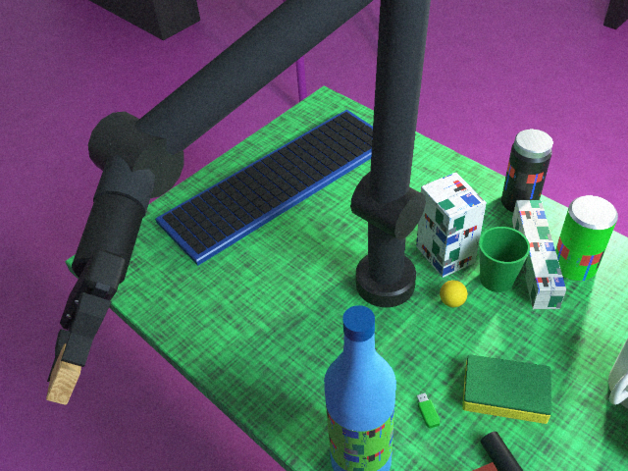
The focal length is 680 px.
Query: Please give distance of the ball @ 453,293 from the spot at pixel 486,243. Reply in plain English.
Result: ~0.095 m
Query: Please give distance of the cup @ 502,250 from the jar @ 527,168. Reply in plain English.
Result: ~0.135 m
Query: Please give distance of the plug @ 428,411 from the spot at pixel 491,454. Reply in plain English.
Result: ~0.094 m
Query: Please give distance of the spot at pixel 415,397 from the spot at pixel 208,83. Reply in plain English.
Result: ~0.496 m
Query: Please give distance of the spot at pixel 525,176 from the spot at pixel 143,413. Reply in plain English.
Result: ~1.064 m
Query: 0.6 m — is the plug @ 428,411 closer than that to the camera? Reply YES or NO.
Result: NO.
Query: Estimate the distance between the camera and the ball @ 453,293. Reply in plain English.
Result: 0.972 m from the camera.
